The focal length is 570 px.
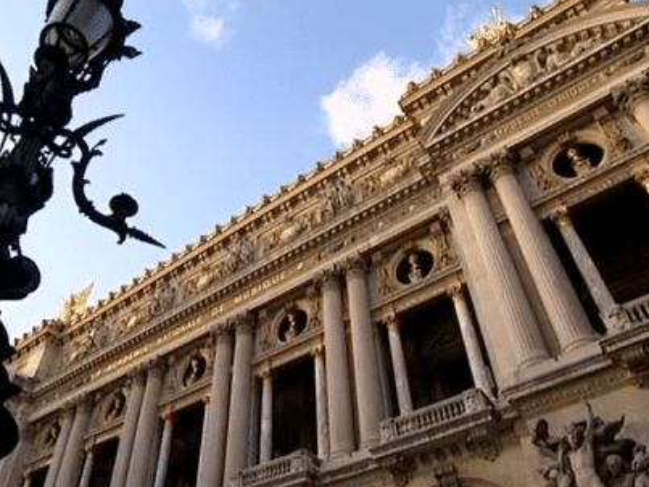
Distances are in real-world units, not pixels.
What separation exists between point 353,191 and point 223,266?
6.17m

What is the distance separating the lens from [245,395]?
55.5 feet

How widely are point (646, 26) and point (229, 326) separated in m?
14.8

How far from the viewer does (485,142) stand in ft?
53.7

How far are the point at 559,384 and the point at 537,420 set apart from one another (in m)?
0.76

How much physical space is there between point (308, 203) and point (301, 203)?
368 millimetres

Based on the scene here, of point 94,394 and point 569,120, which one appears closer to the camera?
point 569,120

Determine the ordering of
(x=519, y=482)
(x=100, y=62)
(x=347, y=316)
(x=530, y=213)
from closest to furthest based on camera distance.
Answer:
(x=100, y=62)
(x=519, y=482)
(x=530, y=213)
(x=347, y=316)

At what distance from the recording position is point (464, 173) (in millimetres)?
15949

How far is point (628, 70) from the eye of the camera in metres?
14.9

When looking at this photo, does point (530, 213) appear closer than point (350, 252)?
Yes

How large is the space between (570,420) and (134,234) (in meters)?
8.31

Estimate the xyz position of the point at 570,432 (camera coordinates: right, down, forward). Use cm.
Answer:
(402, 311, 959)

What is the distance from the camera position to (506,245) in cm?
1417

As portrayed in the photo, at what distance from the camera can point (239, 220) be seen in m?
23.0

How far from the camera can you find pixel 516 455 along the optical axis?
10805 mm

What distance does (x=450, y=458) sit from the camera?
448 inches

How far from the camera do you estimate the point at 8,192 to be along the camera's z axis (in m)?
4.02

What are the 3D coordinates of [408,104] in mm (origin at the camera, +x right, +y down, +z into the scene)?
(2784, -4684, 19198)

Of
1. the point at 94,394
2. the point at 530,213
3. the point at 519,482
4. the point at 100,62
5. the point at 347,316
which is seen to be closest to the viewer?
the point at 100,62

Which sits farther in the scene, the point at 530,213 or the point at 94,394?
the point at 94,394

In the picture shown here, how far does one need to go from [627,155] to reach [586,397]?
20.7 feet

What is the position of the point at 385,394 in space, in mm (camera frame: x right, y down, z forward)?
(1484, 3713, 14111)
